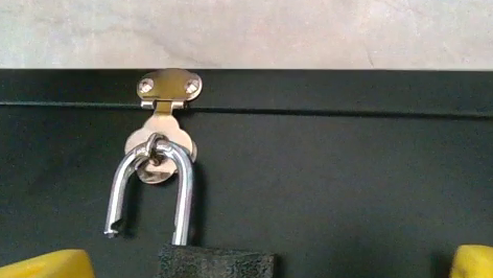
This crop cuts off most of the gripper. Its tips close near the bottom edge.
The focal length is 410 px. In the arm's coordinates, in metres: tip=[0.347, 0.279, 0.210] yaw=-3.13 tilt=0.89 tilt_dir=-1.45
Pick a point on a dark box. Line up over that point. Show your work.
Dark box: at (405, 177)
Where the gripper would land: (280, 274)
Offset right in the picture ≈ 0.036 m
Offset up in the picture ≈ 0.025 m
Picture right, in the arm's axes = (cos(yaw), sin(yaw)) = (cos(-3.13), sin(-3.13)) = (-1.000, -0.012)
Picture up, in the arm's axes = (-sin(yaw), cos(yaw)) = (0.012, -1.000)
Move = offset right * picture right + offset up * picture up = 0.036 * (-1.000, -0.012) + 0.025 * (0.012, -1.000) = (-0.036, -0.025) m
Goal = tip + move = (0.347, 0.279) + (-0.036, -0.025) = (0.311, 0.254) m
Length of the move = sqrt((-0.036)^2 + (-0.025)^2) = 0.044 m
Lined up to begin with (within 0.02 m)? 0.044 >= 0.02, so no
